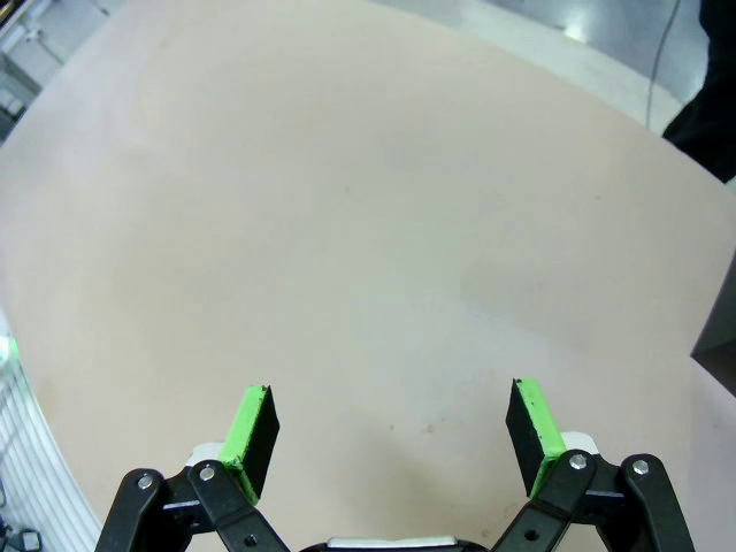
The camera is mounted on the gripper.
Operator: Quick sanity check: point [675, 201] more than 20 inches out from the camera? Reply YES or NO.
Robot: NO.
Operator: What distance separates point [320, 105] from point [657, 162]?
Robot: 12.2 inches.
Operator: Estimate the true distance between point [527, 41] and point [499, 315].
Robot: 66.0 inches.
Operator: please estimate depth for point [320, 105]
Robot: 14.7 inches.
